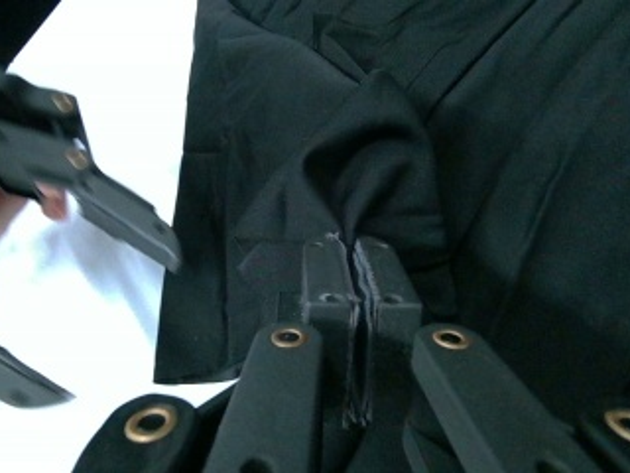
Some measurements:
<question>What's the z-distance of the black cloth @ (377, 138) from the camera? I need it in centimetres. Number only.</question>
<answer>13.3</answer>
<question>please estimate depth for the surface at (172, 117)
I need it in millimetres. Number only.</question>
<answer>228</answer>
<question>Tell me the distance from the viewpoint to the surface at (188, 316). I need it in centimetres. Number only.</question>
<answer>17.0</answer>
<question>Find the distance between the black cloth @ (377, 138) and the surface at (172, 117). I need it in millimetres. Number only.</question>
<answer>139</answer>
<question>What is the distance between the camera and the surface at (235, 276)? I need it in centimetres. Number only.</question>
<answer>16.9</answer>
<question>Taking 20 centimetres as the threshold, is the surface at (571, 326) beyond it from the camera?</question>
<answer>no</answer>
